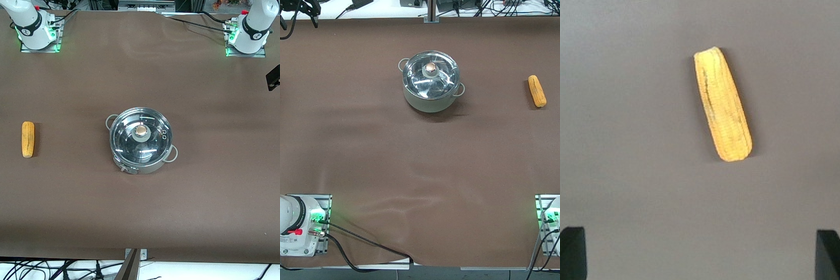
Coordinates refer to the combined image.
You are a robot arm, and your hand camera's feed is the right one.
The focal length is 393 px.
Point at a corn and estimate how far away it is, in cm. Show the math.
Pixel: (723, 104)
Edges: (706, 50), (738, 160)
Size in the image = √((738 − 706)² + (160 − 50)²) = 115 px
Real size ≈ 15.1 cm
Distance = focal length × real size ÷ size in the image = 393 × 15.1 ÷ 115 = 51.6 cm
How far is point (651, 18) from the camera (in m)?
0.540
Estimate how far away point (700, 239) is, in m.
0.588
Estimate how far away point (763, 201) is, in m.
0.574
